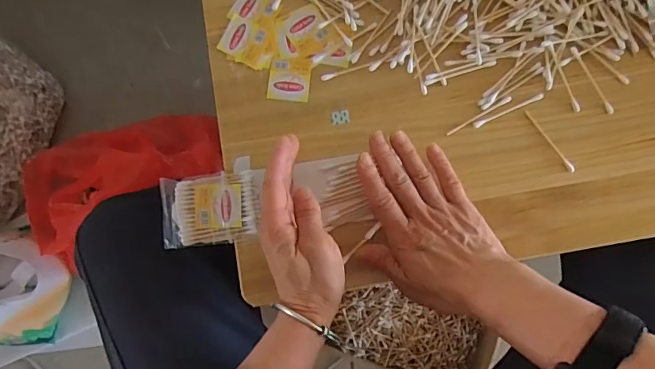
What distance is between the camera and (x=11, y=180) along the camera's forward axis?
0.90 meters

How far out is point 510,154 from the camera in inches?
17.24

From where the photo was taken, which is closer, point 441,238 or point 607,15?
point 441,238

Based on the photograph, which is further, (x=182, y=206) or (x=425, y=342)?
(x=425, y=342)

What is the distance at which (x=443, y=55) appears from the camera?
44.8 cm

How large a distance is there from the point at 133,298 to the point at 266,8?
0.31 meters

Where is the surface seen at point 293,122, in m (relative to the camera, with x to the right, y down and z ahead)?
(-0.032, -0.059, 0.450)

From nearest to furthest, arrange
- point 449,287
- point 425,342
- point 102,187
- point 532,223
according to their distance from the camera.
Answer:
point 449,287
point 532,223
point 102,187
point 425,342

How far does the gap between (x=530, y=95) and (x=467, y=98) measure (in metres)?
0.06

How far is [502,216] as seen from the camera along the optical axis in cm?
42.6

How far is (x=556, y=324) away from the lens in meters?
0.32

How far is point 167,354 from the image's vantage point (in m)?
0.45

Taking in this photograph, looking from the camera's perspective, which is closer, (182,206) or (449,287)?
(449,287)

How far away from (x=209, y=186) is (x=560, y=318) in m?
0.30

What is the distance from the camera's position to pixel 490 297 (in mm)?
354

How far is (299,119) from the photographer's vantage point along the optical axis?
450 mm

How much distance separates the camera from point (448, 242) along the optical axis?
0.38 m

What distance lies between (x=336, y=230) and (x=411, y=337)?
20.48 inches

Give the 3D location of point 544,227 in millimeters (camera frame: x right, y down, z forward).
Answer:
(195, 39, 421)

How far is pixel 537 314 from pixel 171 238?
31.6 cm

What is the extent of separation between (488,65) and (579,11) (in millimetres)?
100

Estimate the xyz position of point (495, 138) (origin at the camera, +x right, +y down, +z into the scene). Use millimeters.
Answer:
(158, -44, 441)

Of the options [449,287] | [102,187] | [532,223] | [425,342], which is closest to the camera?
[449,287]
